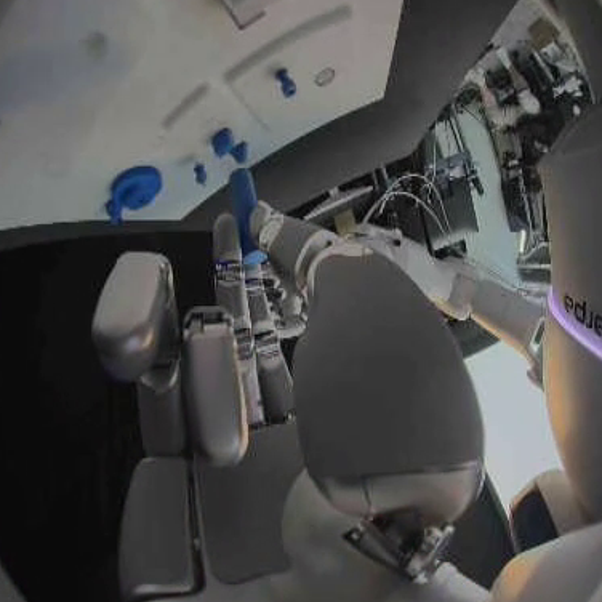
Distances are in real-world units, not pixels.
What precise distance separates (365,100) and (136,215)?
353 mm

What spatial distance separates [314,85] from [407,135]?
0.363 m

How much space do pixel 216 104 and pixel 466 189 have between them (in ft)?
5.760

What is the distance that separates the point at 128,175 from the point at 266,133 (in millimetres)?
167

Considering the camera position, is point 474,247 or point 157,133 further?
point 474,247

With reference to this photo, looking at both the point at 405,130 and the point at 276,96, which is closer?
the point at 276,96

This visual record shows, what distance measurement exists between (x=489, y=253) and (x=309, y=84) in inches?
142.54

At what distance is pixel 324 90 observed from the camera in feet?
0.642

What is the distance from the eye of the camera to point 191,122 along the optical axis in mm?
163

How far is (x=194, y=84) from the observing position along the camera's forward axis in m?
0.126

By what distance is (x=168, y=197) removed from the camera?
10.40 inches

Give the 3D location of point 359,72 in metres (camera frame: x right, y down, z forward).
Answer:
(0.065, -0.204, 0.183)

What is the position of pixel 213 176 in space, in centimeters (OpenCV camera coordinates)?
(-12.9, -14.6, 28.3)

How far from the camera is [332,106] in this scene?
0.768 feet

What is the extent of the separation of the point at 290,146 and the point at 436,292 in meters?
0.378

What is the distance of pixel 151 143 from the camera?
0.511ft

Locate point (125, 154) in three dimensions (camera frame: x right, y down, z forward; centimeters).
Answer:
(-16.7, -11.0, 14.5)

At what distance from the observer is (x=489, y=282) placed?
0.379m

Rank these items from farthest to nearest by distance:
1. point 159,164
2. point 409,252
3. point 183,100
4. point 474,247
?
point 474,247, point 409,252, point 159,164, point 183,100

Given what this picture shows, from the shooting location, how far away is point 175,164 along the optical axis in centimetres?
20.7

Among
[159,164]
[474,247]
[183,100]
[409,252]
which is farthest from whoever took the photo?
[474,247]

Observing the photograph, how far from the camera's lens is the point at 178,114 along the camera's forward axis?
5.74 inches
